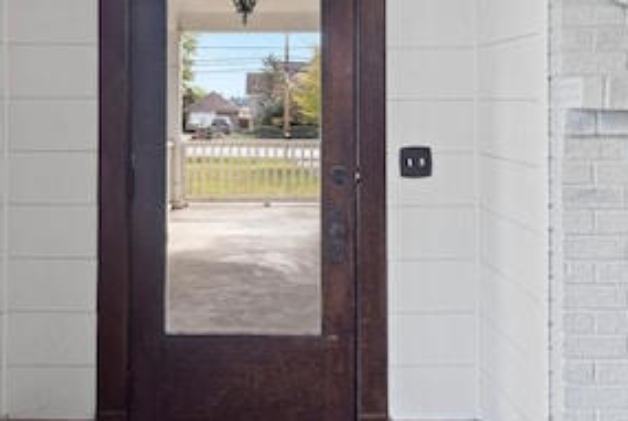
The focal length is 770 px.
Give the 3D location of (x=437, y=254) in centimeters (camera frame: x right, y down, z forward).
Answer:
(45, 15, 295)

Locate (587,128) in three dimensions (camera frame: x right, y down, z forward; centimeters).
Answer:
(76, -24, 223)

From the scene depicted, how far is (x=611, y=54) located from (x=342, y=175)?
106 cm

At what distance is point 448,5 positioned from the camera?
2.84 meters

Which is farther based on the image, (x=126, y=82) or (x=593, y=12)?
(x=126, y=82)

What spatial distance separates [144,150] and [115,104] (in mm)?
203

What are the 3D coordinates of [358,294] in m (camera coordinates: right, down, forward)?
(0.16, 0.30, 2.94)

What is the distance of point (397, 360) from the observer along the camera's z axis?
2971 millimetres

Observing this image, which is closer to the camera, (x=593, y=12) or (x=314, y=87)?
(x=593, y=12)

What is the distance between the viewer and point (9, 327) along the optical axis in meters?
2.81

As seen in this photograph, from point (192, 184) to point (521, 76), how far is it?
122 centimetres

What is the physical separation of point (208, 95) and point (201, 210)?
43 centimetres

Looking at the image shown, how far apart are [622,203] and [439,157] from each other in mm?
764

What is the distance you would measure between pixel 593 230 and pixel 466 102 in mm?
793

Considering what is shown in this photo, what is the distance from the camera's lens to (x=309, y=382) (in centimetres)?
297

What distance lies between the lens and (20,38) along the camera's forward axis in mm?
2701

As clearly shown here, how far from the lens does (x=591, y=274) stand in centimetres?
229

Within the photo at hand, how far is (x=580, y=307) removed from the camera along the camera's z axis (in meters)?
2.30

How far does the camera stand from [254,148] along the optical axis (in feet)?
9.51

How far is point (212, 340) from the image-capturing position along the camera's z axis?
2.93m

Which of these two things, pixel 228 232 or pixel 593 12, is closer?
pixel 593 12
